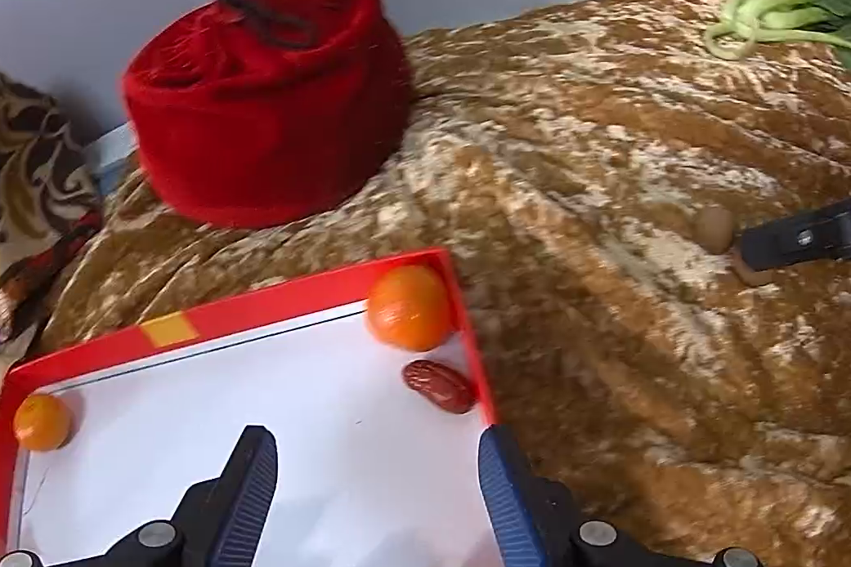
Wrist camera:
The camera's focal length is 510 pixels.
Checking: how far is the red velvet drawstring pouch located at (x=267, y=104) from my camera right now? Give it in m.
0.218m.

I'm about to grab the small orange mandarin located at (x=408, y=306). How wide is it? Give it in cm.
3.2cm.

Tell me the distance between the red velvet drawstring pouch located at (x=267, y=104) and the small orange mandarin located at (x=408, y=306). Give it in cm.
11.7cm.

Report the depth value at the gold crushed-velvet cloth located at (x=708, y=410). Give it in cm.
16.7cm.

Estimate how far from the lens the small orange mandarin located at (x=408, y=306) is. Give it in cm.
19.0cm.

